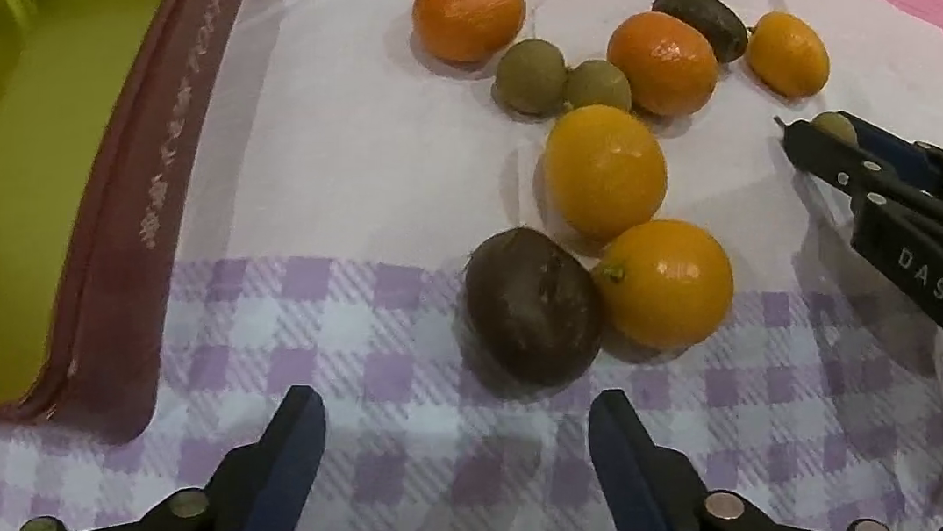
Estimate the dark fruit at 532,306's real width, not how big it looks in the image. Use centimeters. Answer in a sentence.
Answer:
Width-wise, the dark fruit at 532,306 comes in at 4.0 cm.
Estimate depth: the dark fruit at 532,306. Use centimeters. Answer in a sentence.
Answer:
The dark fruit at 532,306 sits 12.4 cm from the camera.
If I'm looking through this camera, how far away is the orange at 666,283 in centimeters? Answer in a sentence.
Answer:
From the viewpoint of this photo, the orange at 666,283 is 12.7 cm away.
